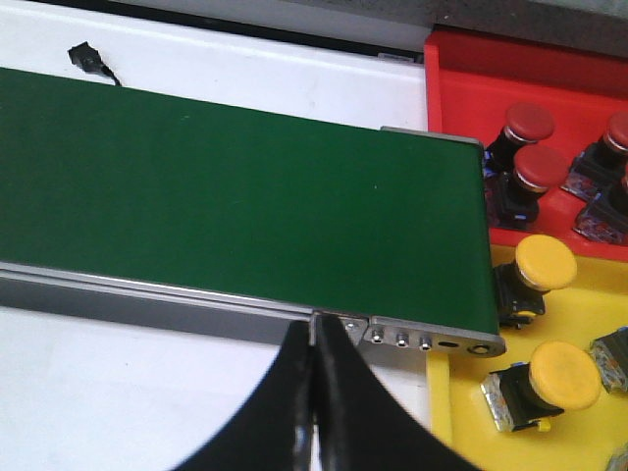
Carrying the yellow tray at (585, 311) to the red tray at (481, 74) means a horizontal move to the left in the frame.
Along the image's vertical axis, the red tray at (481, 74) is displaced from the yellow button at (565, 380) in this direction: up.
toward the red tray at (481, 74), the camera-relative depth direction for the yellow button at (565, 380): farther
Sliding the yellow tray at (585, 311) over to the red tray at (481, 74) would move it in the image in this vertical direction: up.
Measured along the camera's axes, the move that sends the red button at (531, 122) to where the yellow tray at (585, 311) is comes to 42 millimetres to the right, 144 millimetres down and 3 millimetres forward.
